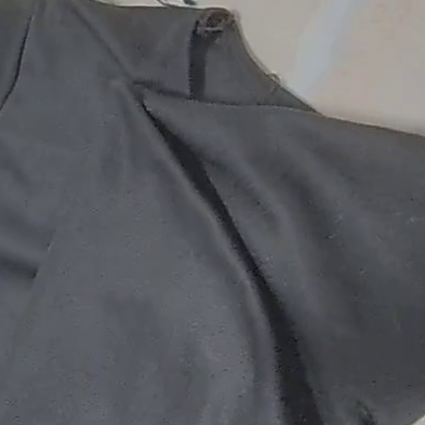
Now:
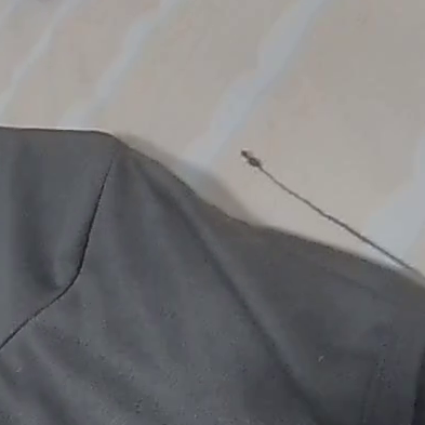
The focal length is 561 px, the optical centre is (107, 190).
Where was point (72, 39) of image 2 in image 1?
out of view
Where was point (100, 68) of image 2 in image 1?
out of view
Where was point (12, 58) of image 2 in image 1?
out of view
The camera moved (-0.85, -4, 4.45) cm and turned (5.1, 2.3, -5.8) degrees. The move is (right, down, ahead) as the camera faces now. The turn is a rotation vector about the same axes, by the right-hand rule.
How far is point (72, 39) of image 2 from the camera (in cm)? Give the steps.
Match in image 1: out of view, so can't triangulate
Estimated depth ≈ 29.9 cm
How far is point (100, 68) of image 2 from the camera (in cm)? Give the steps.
Match in image 1: out of view, so can't triangulate
Estimated depth ≈ 27.1 cm
